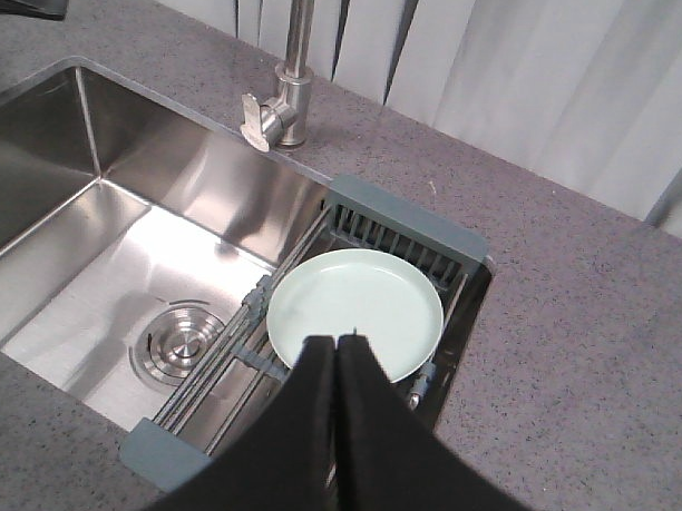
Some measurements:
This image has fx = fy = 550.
Looking from the camera, how much further away is point <621, 136> than point <231, 359> (millimetres)? Return JSON.
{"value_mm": 97}
Give me the difference in range between point <519, 6> and point <398, 444>, the first being farther. [millimetres] Return JSON.
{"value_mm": 522}
Estimate the real-world distance between point <271, 458> and point <398, 444>. [millimetres] Return JSON.
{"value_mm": 17}
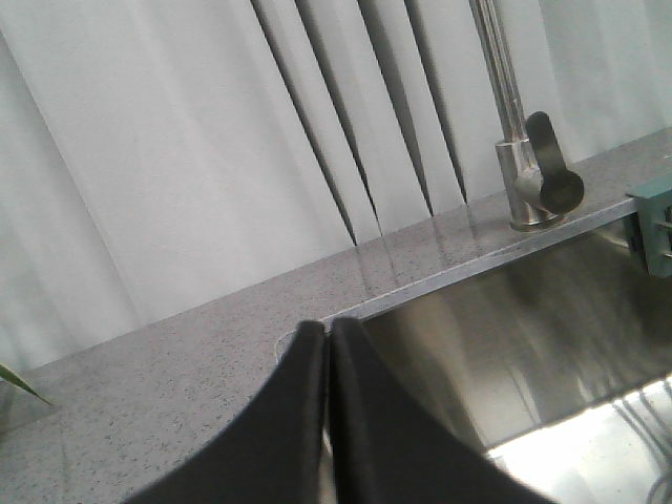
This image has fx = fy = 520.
Looking from the camera, how much further away is point <328, 79> than point <357, 465> (millimetres)? Return JSON.
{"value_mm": 574}
Give me the difference in range between point <263, 176> and point <446, 375>, the first being farther. [millimetres] Return JSON.
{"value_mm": 126}
Estimate the real-world distance between point <645, 454> and point <357, 465>. [millimetres] Return JSON.
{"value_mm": 538}
